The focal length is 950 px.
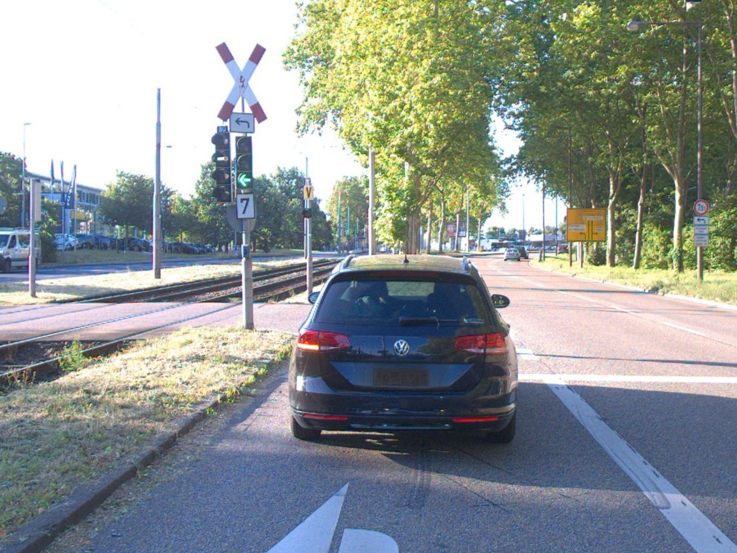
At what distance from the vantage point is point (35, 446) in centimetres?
700

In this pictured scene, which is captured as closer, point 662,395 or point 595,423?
point 595,423

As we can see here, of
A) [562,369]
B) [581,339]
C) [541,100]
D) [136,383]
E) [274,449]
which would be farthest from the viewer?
[541,100]

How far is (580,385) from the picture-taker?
1079 centimetres

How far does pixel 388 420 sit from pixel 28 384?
596 cm

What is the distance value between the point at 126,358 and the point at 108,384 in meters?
2.79

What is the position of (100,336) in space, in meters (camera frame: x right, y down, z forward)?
(-4.44, 0.95, 16.26)

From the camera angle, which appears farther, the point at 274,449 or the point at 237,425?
the point at 237,425

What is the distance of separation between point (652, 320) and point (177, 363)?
13.2 meters

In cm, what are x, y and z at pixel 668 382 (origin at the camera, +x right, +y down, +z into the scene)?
(352, 120, 1103)

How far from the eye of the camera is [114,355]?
43.0 ft

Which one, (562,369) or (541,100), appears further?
(541,100)

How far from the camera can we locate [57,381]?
1049 centimetres

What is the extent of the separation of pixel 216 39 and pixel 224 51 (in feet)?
0.71

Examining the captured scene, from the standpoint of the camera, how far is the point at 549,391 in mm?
10340

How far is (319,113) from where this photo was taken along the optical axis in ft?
208

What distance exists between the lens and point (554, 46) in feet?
158

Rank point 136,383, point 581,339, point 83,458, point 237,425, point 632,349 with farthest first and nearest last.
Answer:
point 581,339 → point 632,349 → point 136,383 → point 237,425 → point 83,458

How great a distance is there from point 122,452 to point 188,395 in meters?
2.31

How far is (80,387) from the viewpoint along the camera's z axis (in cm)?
974

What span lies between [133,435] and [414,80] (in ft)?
98.7

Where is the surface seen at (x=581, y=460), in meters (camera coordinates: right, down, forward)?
(1.57, 1.29, 6.99)

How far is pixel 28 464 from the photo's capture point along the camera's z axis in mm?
6335
